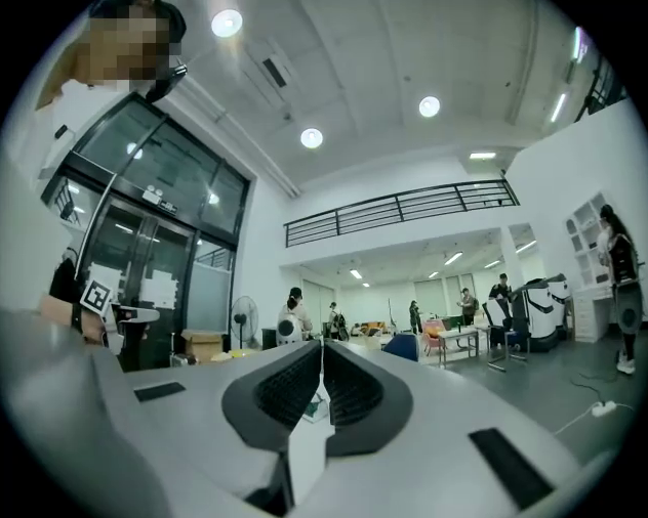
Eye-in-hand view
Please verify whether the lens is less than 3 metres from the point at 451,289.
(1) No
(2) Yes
(1) No
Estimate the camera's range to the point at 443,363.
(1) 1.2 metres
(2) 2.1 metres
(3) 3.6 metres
(2) 2.1 metres
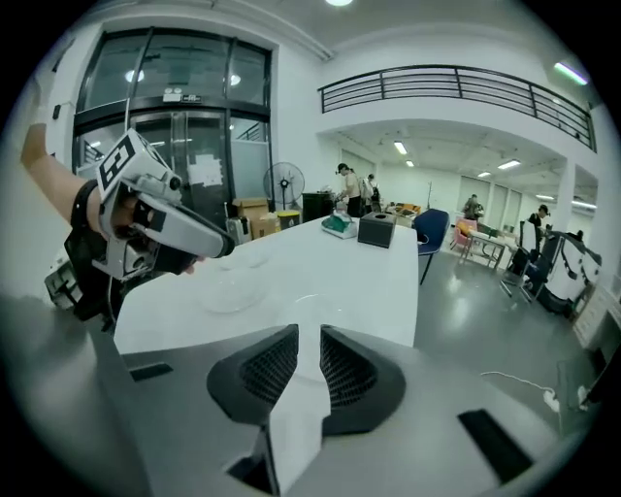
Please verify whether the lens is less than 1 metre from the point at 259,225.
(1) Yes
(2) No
(2) No
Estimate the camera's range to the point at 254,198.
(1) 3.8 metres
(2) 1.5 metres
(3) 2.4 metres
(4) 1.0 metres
(3) 2.4 metres
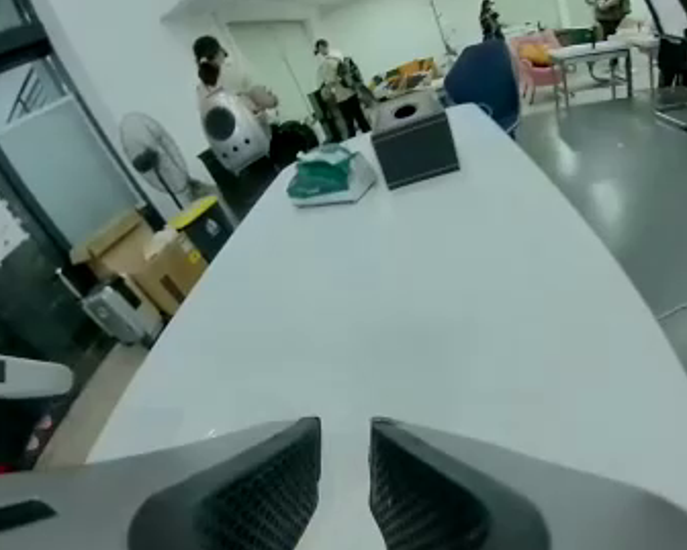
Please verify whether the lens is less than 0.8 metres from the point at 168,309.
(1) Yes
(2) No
(2) No
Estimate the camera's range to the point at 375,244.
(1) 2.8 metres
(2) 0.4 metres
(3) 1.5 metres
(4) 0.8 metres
(2) 0.4 metres
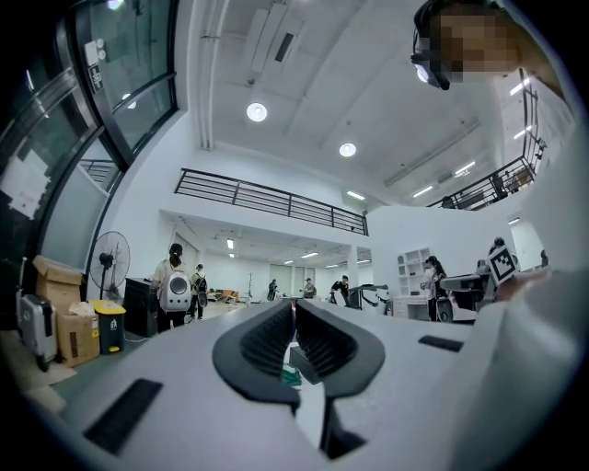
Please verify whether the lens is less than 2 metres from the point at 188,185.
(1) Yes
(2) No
(2) No
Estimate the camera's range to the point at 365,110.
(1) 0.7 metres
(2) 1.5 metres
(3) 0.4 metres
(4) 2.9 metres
(4) 2.9 metres
